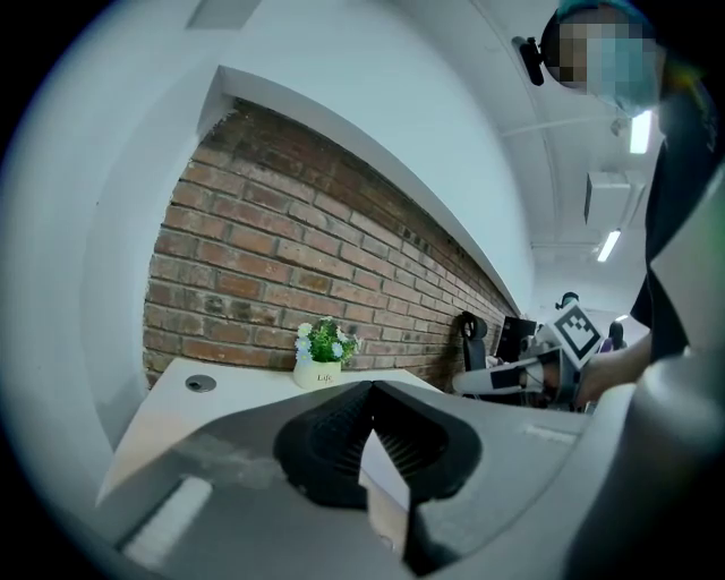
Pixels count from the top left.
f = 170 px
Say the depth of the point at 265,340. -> It's roughly 404 mm from the lens.
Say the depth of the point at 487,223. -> It's roughly 781 mm from the lens.
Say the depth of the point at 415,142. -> It's roughly 421 mm from the lens.
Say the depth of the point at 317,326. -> It's roughly 484 mm from the lens.
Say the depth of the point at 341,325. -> It's roughly 531 mm from the lens.
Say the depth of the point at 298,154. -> It's roughly 385 mm from the lens.
